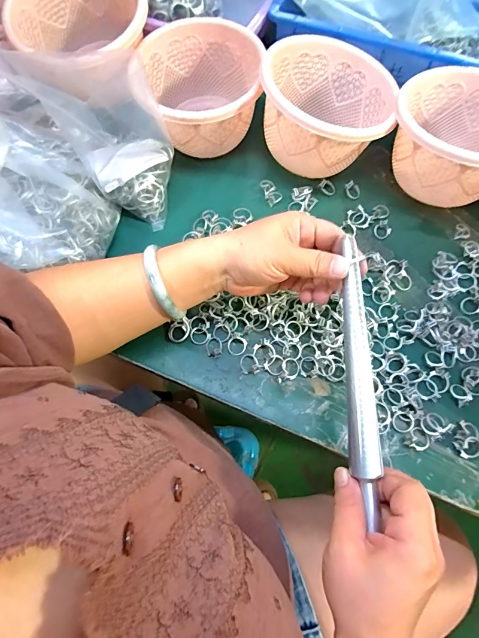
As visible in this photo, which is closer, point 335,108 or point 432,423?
point 432,423

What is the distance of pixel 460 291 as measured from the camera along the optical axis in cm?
36.7

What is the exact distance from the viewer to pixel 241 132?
16.41 inches

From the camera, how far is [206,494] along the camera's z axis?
0.736 ft

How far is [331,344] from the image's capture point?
343mm

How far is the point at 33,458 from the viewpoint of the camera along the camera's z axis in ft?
0.529

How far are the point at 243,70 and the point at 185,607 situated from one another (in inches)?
20.40

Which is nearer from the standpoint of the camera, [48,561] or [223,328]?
[48,561]

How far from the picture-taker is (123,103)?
422 millimetres

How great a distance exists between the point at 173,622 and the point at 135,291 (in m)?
0.213

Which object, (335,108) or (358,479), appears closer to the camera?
(358,479)

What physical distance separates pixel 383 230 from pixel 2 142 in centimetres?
40.2

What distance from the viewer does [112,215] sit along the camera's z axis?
1.325ft

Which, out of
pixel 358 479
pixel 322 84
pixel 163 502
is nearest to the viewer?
pixel 163 502

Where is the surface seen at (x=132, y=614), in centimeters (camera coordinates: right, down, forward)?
(-4.5, 12.3, 14.6)

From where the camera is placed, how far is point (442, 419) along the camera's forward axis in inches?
12.75

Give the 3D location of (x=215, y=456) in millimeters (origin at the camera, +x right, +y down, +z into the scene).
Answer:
(-22, 126, 319)

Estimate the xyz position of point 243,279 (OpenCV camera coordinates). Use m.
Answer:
(0.004, -0.033, 0.288)

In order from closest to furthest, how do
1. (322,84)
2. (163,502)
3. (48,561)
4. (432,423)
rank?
1. (48,561)
2. (163,502)
3. (432,423)
4. (322,84)

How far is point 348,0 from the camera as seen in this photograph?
424mm

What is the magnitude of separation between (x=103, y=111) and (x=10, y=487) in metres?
0.427

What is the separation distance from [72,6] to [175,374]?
1.536ft

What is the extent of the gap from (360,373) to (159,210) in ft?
0.944
